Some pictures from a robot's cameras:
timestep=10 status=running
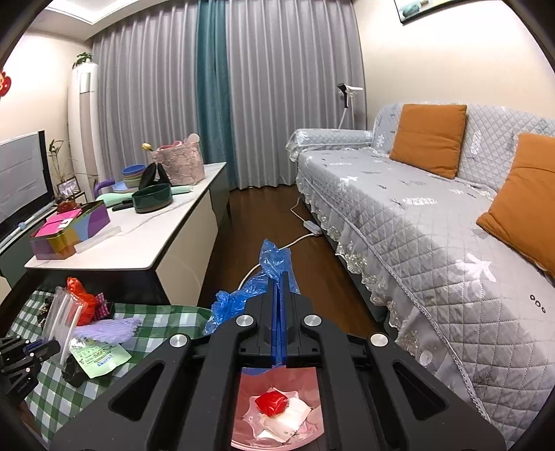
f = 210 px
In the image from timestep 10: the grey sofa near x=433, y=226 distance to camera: 37 centimeters
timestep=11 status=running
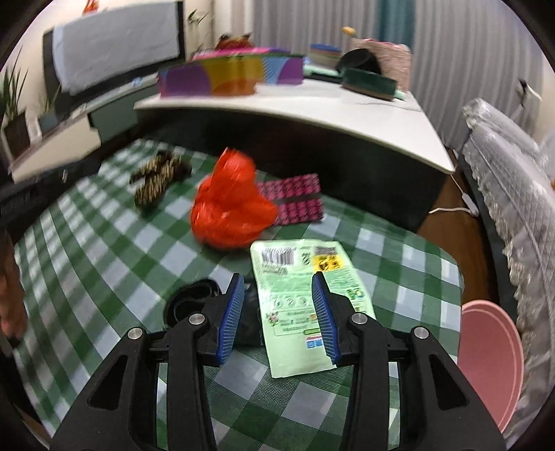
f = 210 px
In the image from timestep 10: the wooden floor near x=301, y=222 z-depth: 141 centimeters
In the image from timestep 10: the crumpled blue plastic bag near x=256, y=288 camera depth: 13 centimeters
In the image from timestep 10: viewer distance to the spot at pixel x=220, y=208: 107 centimeters
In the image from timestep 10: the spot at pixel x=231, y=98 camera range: 175 centimeters
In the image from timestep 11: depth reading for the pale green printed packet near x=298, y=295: 16 centimeters
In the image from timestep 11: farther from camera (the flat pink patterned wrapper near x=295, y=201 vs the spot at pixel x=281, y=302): the flat pink patterned wrapper near x=295, y=201
